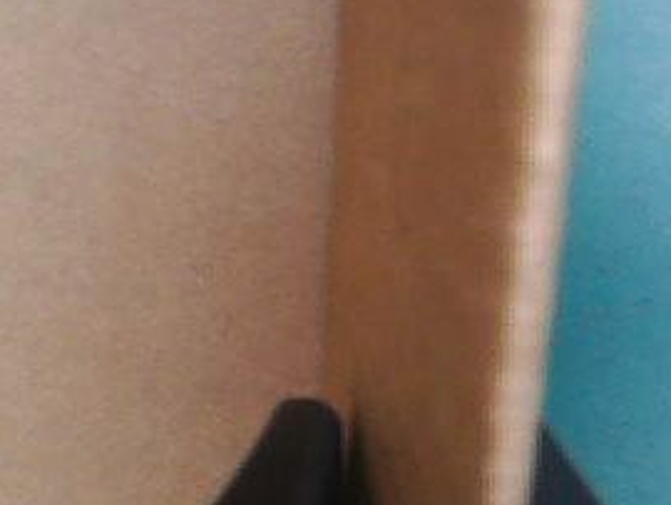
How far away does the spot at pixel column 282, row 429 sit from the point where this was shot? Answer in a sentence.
The spot at pixel column 282, row 429 lies at roughly 4.4 inches from the camera.
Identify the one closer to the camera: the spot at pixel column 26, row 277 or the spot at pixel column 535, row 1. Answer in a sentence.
Of the spot at pixel column 26, row 277 and the spot at pixel column 535, row 1, the lower depth value goes to the spot at pixel column 535, row 1.
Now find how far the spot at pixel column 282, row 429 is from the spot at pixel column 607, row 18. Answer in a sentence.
Between the spot at pixel column 607, row 18 and the spot at pixel column 282, row 429, the distance is 3.1 inches.
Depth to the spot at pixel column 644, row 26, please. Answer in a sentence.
The distance from the camera to the spot at pixel column 644, row 26 comes out to 6.3 inches.
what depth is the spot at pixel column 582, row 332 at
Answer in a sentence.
The camera is separated from the spot at pixel column 582, row 332 by 6.7 inches.
